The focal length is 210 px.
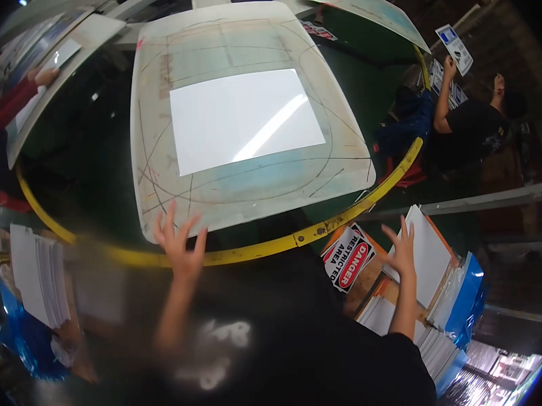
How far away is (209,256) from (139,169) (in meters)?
0.305

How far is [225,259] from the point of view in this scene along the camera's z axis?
56.1cm

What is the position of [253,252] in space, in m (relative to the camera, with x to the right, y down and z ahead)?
(-0.048, 0.138, 0.569)

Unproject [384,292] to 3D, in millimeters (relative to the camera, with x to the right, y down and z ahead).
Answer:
(380, 293, 571)

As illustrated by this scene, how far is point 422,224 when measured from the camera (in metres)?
0.586

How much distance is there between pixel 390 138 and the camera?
970 mm

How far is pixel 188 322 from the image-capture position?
29.5cm

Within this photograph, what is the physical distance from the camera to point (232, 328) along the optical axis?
23.3 centimetres

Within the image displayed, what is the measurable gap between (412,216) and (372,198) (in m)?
0.161

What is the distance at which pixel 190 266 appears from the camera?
0.310m

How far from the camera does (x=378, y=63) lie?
1.172m

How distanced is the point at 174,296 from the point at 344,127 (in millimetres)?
553

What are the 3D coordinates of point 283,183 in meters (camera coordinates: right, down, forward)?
(0.028, -0.045, 0.466)

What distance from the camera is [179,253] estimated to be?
30.9 centimetres

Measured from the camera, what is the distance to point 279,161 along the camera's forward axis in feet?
1.521
